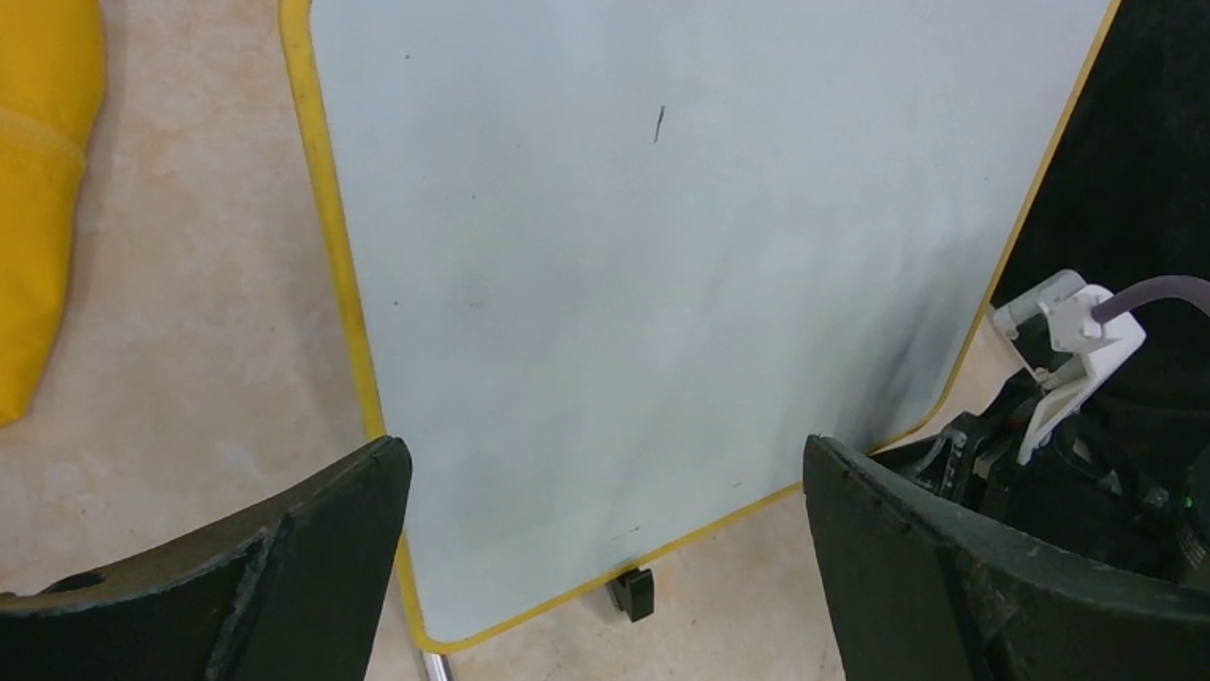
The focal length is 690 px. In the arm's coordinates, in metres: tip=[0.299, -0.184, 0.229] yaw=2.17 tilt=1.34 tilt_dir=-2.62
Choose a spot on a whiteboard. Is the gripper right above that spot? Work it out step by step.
Whiteboard: pixel (683, 184)
Where the gripper would land: (488, 561)
Offset right in the image ≈ 0.034 m
Offset up in the image ≈ 0.103 m
Image right, in the arm's axes = (cos(yaw), sin(yaw)) = (cos(2.17), sin(2.17)) = (-0.564, 0.826)
Image up, in the arm's axes = (-sin(yaw), cos(yaw)) = (-0.826, -0.564)
Move = offset right · image right + offset up · image up = 0.034 · (-0.564, 0.826) + 0.103 · (-0.826, -0.564) = (-0.104, -0.030) m
New position = tip + move = (0.299, -0.184) + (-0.104, -0.030) = (0.195, -0.214) m
Distance to move = √((-0.104)² + (-0.030)²) = 0.108 m
Lined up (within 0.02 m)? 0.108 ≥ 0.02, so no
